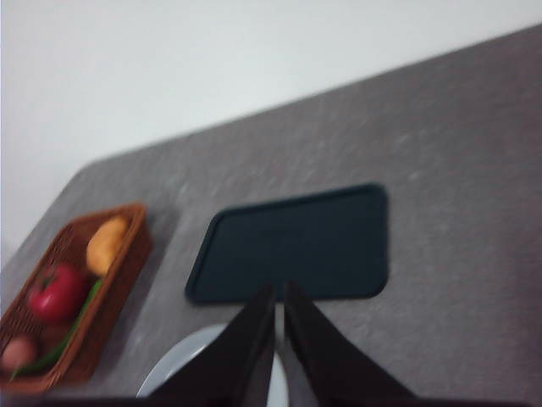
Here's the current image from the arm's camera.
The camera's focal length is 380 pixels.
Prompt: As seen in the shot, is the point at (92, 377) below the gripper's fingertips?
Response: Yes

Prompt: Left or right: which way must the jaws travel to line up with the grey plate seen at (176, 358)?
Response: Left

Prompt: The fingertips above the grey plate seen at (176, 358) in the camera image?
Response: Yes

